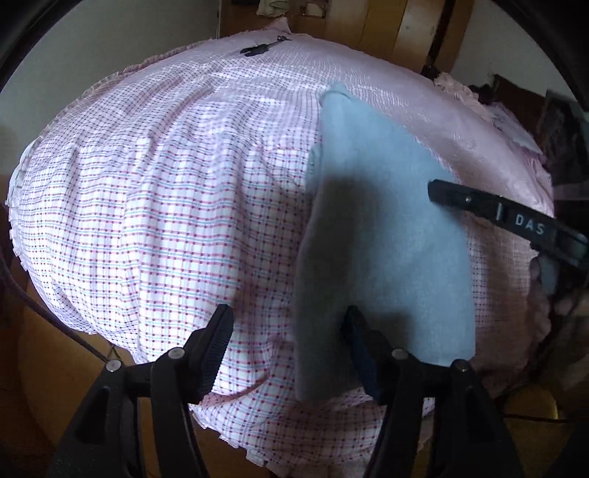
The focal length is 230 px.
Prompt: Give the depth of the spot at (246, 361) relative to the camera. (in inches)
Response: Depth: 5.1 in.

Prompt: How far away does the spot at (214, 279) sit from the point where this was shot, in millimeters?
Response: The depth is 139 mm.

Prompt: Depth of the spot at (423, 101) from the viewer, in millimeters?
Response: That's 398 mm.

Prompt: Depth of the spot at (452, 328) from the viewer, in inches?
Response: 4.3 in or so.

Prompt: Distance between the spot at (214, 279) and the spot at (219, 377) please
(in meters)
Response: Roughly 0.066 m in a straight line.

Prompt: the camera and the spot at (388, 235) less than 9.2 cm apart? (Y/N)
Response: N

